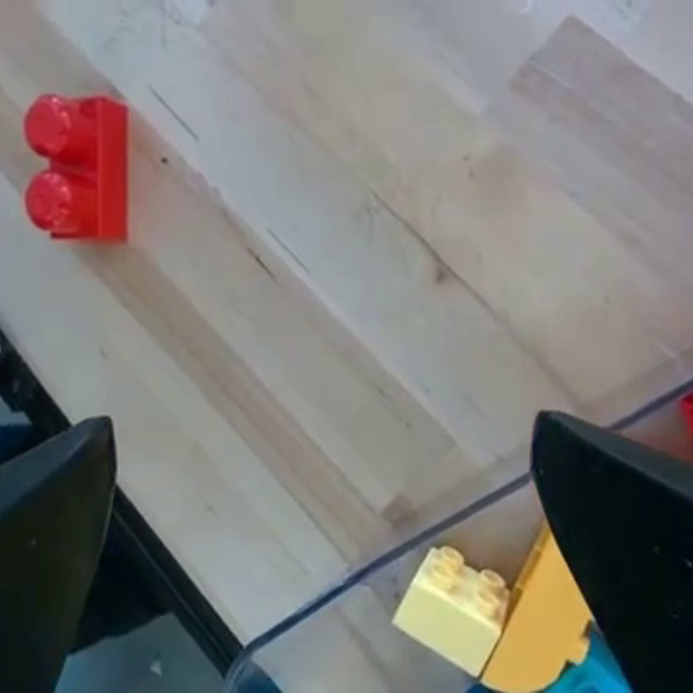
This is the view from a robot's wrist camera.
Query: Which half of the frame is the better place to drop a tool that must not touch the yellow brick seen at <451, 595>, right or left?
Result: left
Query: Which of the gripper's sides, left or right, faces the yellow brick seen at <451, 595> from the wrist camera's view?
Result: right
